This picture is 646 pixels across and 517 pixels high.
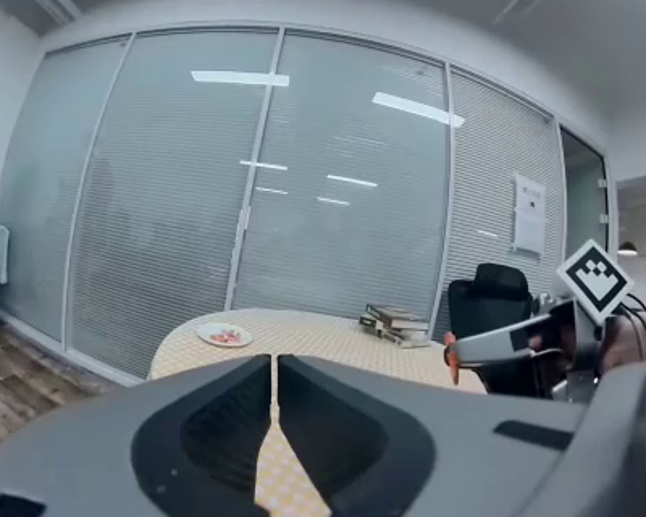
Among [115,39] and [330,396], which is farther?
[115,39]

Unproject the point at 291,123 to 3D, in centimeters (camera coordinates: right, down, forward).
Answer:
(-14.7, -72.8, 119.9)

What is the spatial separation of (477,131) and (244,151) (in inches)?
56.52

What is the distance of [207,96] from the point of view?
1115mm

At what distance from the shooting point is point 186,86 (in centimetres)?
109.0

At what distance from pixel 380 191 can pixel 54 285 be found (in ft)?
6.934

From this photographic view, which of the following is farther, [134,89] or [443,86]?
[443,86]

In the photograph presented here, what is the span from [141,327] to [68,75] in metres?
2.007

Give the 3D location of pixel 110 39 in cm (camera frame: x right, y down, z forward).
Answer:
(-147.8, -164.3, 94.7)

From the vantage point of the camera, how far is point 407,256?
1.321 m

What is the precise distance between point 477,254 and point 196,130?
69.14 inches

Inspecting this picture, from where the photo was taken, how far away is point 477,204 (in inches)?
54.13

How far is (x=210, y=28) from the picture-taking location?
1.076 metres

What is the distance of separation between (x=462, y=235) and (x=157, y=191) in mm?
1732

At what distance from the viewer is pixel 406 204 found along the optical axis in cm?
131.0

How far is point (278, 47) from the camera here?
1159 mm

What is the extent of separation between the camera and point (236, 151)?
1160 millimetres

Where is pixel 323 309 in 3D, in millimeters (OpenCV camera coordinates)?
(8, 262, 1265)

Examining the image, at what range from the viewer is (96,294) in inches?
41.77

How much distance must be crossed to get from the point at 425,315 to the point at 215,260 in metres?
1.167
